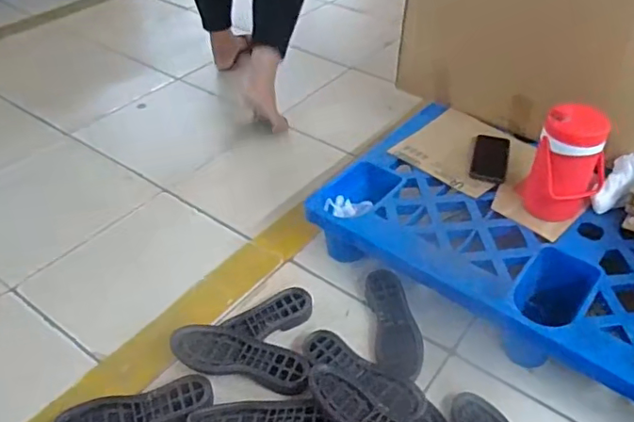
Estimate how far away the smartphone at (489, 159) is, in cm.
124.9
